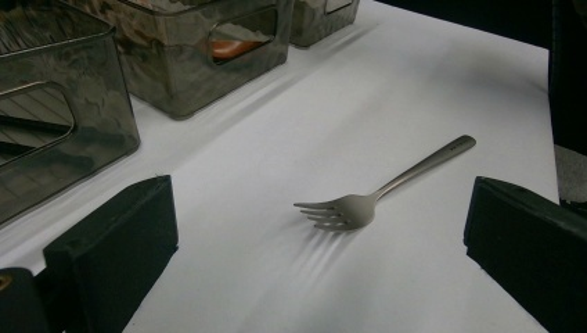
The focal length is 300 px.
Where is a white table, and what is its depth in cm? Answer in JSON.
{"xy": [429, 90], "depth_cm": 30.9}
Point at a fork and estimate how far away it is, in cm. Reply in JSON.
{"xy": [374, 201], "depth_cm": 19.1}
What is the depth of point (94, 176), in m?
0.178
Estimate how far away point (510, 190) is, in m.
0.072
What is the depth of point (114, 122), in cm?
17.5
